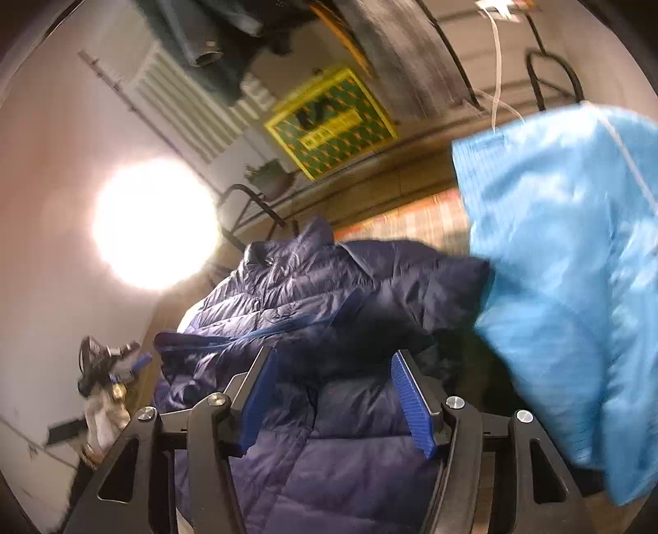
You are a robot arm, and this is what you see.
**Depth estimate for the surface at (378, 205), please. Answer in inches.**
36.2 inches

**So how far away from us is the surface at (233, 94) in this picture (inches)?**
19.1 inches

**Compared with the surface at (411, 115), is the surface at (430, 126) farther from the camera?**
Yes

**Checking: how far is the surface at (370, 86) from my camera right now (inches)?**
21.9 inches

**What is the distance between the camera and the surface at (285, 251) (inches)?**
16.5 inches

